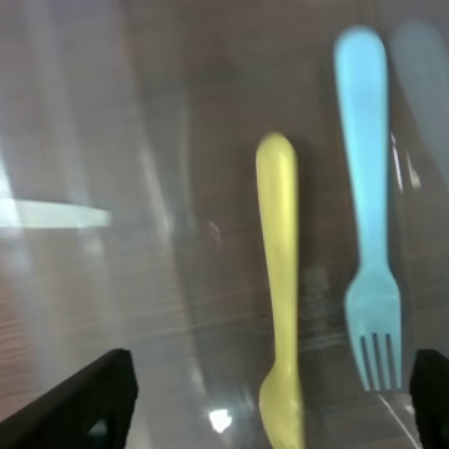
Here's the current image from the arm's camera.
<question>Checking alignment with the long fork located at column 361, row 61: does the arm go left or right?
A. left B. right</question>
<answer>B</answer>
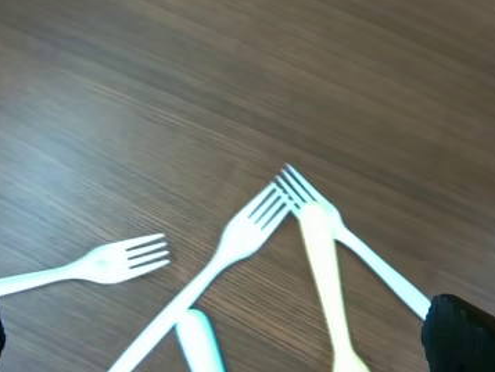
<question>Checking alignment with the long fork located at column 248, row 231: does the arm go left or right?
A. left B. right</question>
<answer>B</answer>
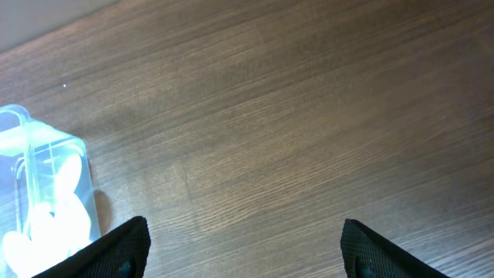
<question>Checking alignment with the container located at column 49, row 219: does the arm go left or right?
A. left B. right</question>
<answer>A</answer>
